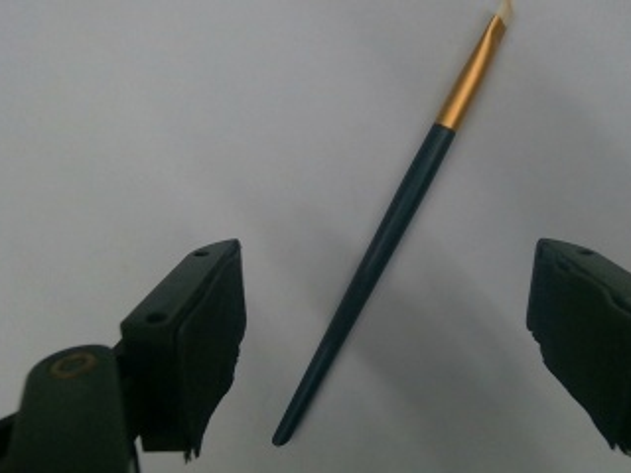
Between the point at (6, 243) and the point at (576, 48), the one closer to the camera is the point at (576, 48).
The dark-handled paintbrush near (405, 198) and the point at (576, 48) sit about 70 millimetres from each other.
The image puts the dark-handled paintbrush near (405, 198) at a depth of 130 millimetres.
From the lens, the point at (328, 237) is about 136 millimetres away.
